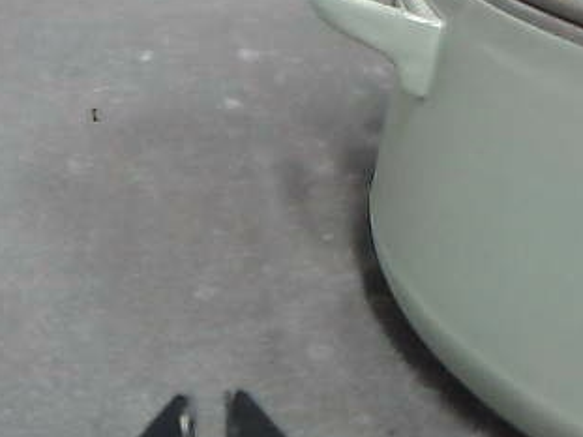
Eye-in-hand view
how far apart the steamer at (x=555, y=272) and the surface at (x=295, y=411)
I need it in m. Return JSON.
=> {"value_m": 0.103}
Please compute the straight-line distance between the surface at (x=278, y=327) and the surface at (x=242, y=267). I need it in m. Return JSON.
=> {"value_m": 0.040}
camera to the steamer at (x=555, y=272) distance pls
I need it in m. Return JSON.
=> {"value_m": 0.231}
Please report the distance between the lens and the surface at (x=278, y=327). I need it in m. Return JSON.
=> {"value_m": 0.325}
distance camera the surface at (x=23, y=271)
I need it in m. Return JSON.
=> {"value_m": 0.342}
